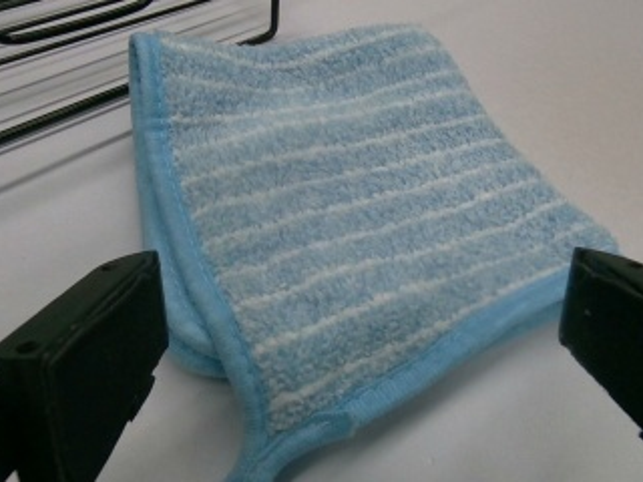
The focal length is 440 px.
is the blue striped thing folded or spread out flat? it's folded over.
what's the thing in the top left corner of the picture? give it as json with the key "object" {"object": "black wire rack"}
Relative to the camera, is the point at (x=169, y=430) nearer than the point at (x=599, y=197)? Yes.
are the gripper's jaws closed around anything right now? no, the jaws are wide open and not gripping anything.
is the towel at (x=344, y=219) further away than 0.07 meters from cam Yes.
